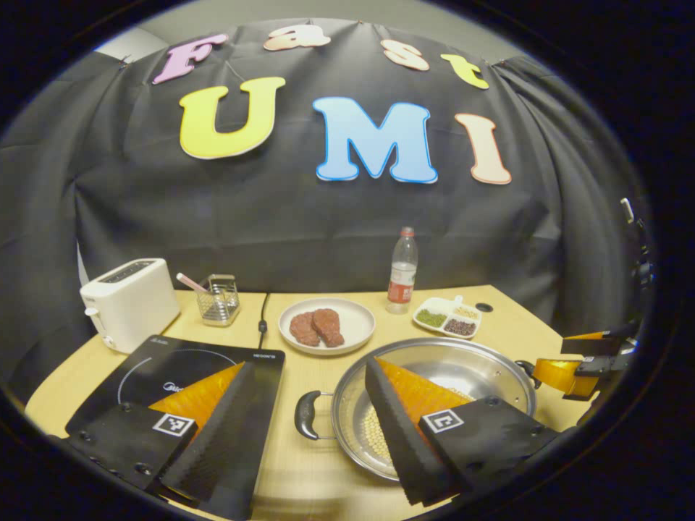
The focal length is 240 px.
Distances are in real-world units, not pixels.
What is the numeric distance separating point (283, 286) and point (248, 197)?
1.069 ft

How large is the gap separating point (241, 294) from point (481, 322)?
28.52 inches

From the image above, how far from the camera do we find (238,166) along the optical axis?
564 millimetres

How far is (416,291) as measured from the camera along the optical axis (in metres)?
0.738

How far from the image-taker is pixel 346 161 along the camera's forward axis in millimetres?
619

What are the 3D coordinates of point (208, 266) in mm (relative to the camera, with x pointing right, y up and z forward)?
(-433, -21, 629)

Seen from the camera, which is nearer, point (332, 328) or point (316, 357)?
point (316, 357)

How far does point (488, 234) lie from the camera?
2.374 feet

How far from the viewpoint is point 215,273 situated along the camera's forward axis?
2.095ft

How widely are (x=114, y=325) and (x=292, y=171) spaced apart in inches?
24.91

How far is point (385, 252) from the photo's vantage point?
0.706 m

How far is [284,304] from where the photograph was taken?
0.624 m

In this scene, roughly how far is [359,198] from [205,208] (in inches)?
18.00

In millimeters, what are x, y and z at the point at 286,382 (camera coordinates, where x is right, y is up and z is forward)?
(-98, -245, 346)

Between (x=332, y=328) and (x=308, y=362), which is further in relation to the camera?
(x=332, y=328)

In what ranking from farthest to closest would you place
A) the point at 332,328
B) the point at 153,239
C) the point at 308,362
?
the point at 153,239 → the point at 332,328 → the point at 308,362

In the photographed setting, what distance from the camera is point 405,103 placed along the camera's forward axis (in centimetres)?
59.0

